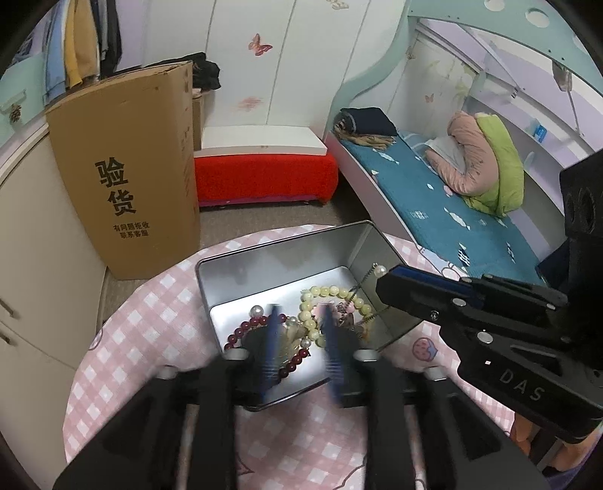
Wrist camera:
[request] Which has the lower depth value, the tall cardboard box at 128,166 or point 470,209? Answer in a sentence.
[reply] The nearer one is the tall cardboard box at 128,166.
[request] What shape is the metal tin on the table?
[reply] It is rectangular, with an open top.
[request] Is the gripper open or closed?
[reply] The gripper is open, with a gap between its fingers.
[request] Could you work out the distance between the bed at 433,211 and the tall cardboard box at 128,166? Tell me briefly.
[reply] About 119.3 cm, straight-line.
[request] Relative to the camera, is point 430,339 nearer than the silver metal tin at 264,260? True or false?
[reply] false
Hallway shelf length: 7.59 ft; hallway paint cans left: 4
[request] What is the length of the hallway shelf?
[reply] 7.59 ft
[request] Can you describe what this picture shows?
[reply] A black gripper is held over a metal tin of beaded jewellery on a table with a pink checked cloth, in a bedroom with a bed and a large cardboard box behind.
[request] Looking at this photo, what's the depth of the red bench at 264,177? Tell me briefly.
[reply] About 113.2 cm.
